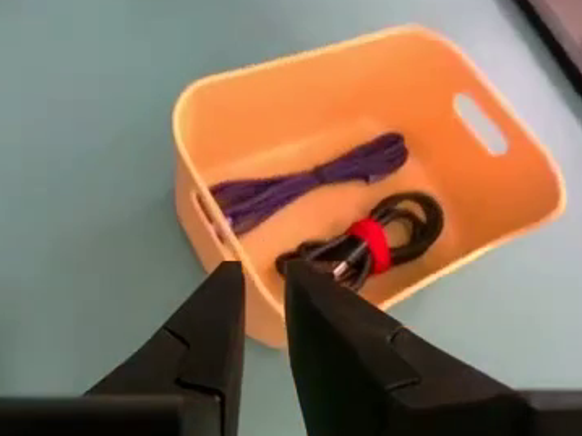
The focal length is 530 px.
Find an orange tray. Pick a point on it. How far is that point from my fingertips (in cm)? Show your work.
Where the fingertips would meet: pixel (277, 286), depth ≈ 10.9 cm
Orange tray: pixel (472, 187), depth ≈ 33.9 cm
Forward = object depth - fingertip depth = 33.9 - 10.9 = 23.0 cm
Right of the fingertips ≈ 14.9 cm
Down from the fingertips ≈ -2.5 cm
Total distance = √(forward² + right² + down²) = √(23.0² + 14.9² + (-2.5)²) = 27.5 cm
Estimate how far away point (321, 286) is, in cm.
9.0
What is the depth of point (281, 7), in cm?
39.0
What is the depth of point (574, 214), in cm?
37.0
